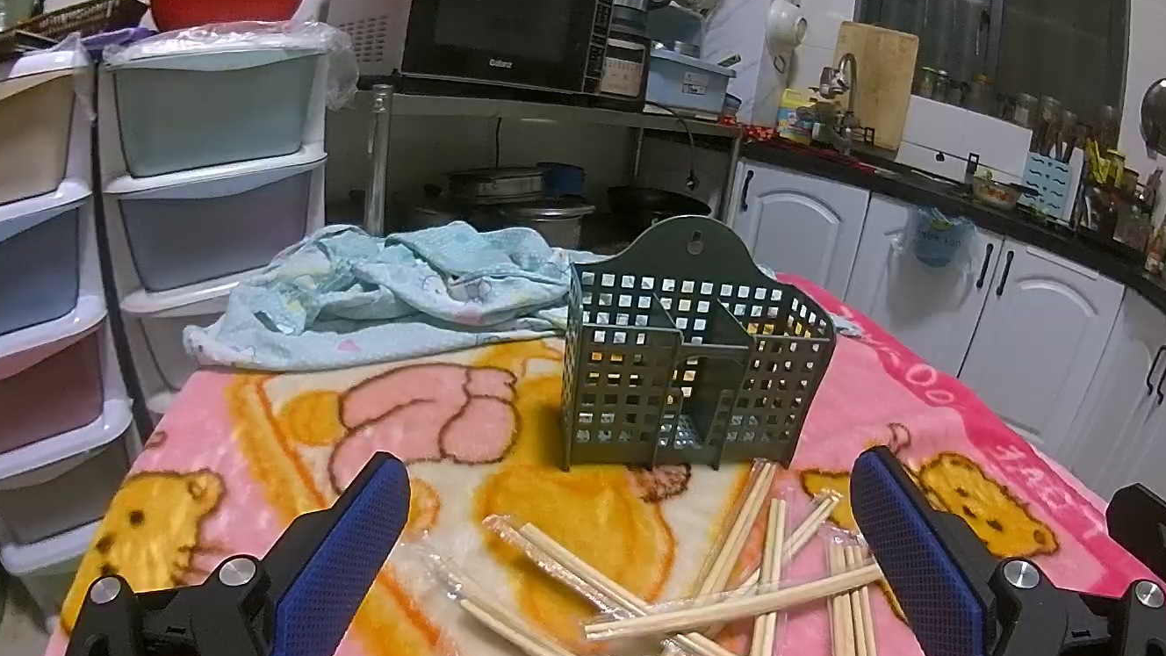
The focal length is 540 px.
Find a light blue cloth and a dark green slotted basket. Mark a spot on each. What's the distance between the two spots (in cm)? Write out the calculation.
Light blue cloth: at (347, 296), depth ≈ 44.6 cm
Dark green slotted basket: at (693, 359), depth ≈ 35.2 cm
Difference in the image plane ≈ 29.8 cm
Depth difference = 44.6 - 35.2 = 9.4 cm
Total distance = √(difference in the image plane² + depth difference²) = √(29.8² + 9.4²) = 31.2 cm
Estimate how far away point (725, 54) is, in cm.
177.7
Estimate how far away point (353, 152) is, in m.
1.00
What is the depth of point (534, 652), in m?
0.21
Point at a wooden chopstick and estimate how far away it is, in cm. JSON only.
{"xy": [717, 609], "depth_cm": 23.4}
